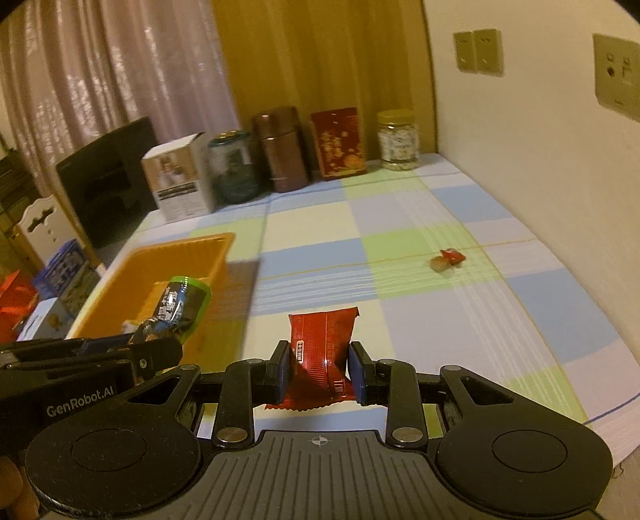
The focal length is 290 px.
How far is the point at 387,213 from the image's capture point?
52.1 centimetres

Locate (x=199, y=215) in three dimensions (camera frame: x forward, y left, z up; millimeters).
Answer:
(669, 282, 149)

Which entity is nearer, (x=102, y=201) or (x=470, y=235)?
(x=470, y=235)

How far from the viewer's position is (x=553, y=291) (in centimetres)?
30.3

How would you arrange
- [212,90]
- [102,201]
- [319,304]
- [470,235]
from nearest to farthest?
[319,304]
[470,235]
[102,201]
[212,90]

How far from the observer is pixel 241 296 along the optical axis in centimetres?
41.9

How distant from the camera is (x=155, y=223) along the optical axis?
0.702 m

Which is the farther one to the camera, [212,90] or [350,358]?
[212,90]

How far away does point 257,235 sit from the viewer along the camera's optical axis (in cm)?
54.9

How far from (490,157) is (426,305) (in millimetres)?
375

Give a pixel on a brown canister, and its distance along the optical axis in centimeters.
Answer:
(282, 148), 61.9 centimeters

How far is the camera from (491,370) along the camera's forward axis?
0.253 meters

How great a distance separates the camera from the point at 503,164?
450mm

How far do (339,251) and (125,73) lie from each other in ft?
5.410

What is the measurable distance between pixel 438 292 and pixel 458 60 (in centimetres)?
51.1

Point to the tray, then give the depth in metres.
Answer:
(188,250), 0.452 metres

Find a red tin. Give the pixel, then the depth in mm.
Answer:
[338, 142], 623 mm

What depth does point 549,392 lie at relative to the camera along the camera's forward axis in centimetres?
21.2

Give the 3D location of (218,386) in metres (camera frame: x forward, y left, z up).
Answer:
(0.085, 0.031, -0.034)

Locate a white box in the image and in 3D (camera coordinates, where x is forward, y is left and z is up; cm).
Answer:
(180, 188), at (62.2, 31.7, 20.5)

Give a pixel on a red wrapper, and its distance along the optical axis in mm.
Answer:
(446, 260), 377 mm

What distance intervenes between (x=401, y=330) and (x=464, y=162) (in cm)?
49.8
